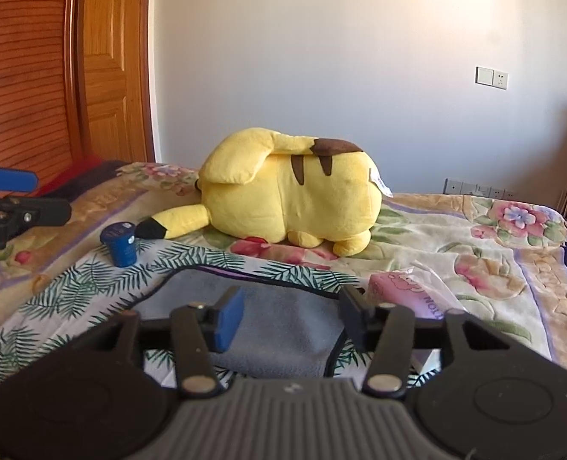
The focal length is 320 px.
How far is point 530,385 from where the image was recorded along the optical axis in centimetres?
4.5

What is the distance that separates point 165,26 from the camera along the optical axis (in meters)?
1.52

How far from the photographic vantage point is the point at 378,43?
1.27 meters

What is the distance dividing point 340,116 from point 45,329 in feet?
4.89

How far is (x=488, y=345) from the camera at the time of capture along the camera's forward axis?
69 mm

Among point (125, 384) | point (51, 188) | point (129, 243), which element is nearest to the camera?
point (125, 384)

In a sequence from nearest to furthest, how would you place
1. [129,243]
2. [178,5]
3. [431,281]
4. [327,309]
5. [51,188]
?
[431,281] < [327,309] < [129,243] < [51,188] < [178,5]

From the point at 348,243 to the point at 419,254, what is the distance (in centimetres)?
15.2

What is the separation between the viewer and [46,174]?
0.74 m

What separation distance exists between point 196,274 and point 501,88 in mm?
1541

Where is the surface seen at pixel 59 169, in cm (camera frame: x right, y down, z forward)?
(-69.8, -18.1, 79.1)

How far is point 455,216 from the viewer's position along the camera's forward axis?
0.73 meters

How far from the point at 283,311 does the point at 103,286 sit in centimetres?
31.1

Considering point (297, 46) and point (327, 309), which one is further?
point (297, 46)

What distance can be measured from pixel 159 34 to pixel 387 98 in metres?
1.40

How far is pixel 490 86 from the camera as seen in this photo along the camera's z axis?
1.16 m

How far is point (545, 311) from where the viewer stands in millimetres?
418

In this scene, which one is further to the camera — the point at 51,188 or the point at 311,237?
the point at 51,188

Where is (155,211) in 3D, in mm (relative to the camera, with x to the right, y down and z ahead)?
(-326, -45, 759)

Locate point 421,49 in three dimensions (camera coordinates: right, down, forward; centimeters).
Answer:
(64.6, -84.7, 120.7)

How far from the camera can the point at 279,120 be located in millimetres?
1611

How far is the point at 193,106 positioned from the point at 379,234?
1491mm

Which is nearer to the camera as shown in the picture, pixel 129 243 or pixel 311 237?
pixel 129 243
